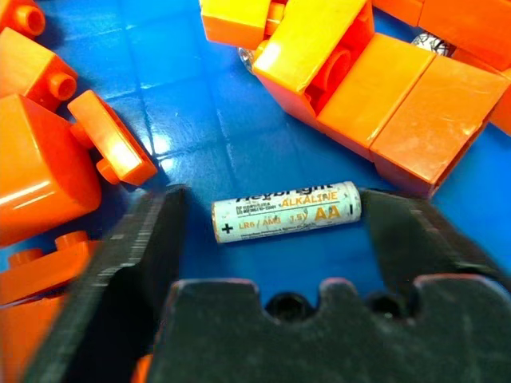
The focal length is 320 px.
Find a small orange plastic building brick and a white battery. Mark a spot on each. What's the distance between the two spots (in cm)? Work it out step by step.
Small orange plastic building brick: pixel (34, 73), depth ≈ 9.9 cm
White battery: pixel (304, 209), depth ≈ 9.5 cm
Offset in the image plane ≈ 9.5 cm
Depth offset = 9.9 - 9.5 = 0.4 cm
Straight-line distance = sqrt(offset in the image plane^2 + depth offset^2) = sqrt(9.5^2 + 0.4^2) = 9.5 cm
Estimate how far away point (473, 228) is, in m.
0.104
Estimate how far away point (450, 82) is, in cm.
8.1
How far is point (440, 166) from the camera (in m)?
0.077
